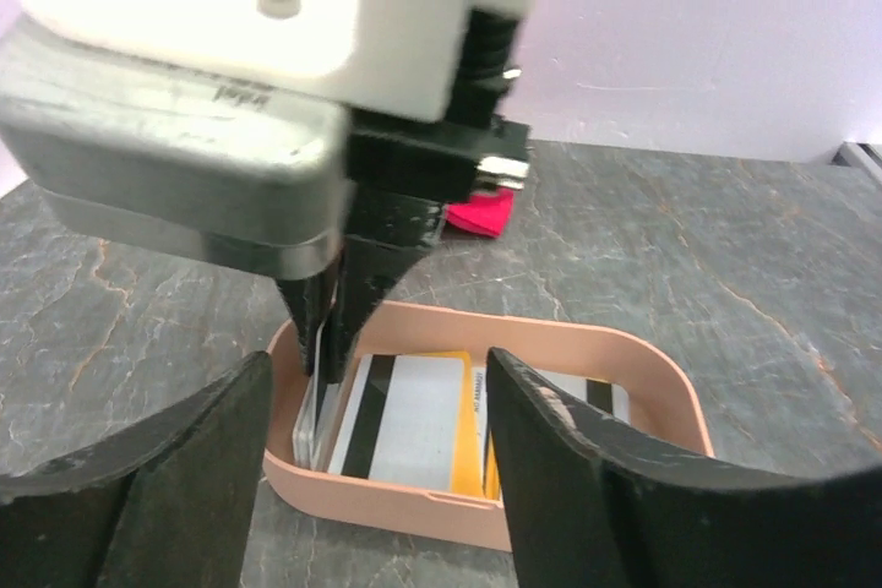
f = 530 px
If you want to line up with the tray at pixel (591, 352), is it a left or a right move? right
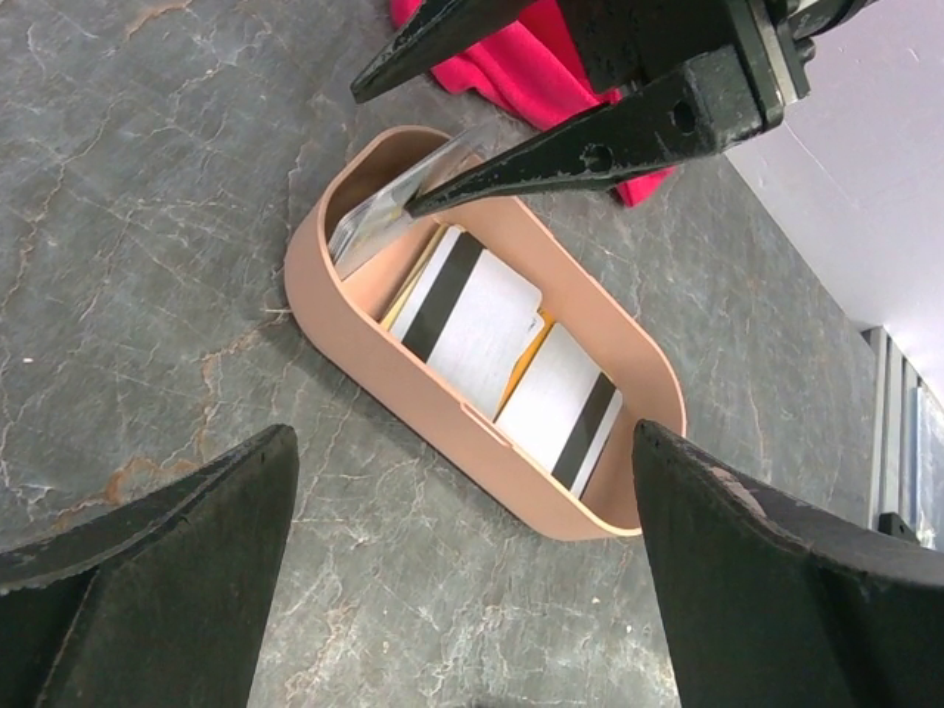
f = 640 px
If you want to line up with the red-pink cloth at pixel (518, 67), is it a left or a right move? right
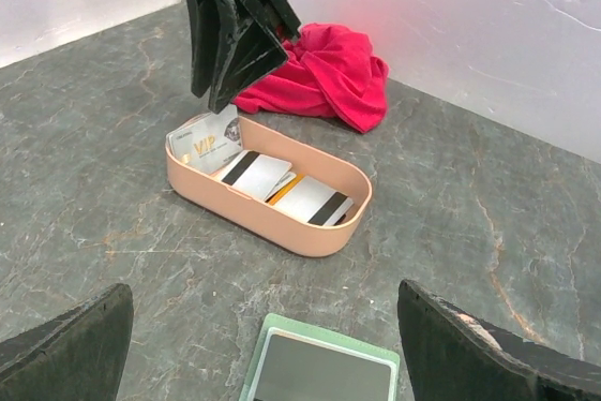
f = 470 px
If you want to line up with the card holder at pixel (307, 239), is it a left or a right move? right
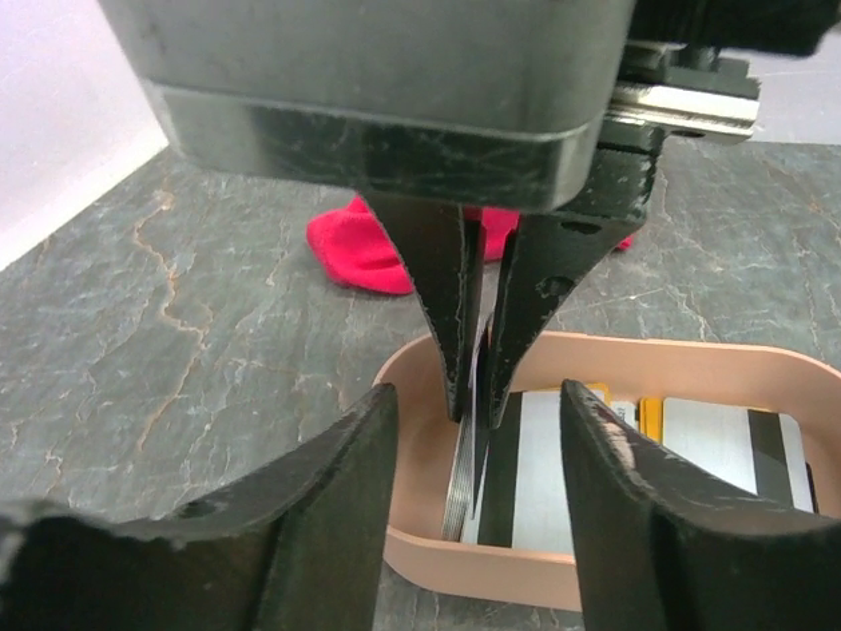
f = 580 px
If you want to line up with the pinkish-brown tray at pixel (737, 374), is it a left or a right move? right
